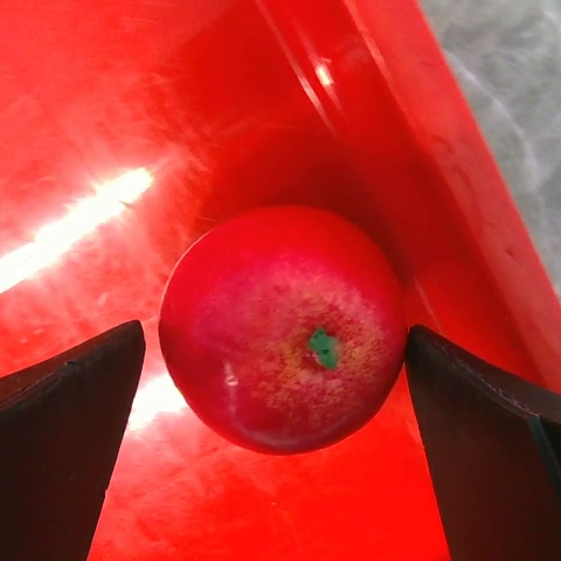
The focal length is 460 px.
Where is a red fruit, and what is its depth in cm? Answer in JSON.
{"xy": [282, 321], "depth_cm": 12.1}
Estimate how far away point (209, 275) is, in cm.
12.4
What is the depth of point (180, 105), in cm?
16.6
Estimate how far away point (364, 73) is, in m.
0.163
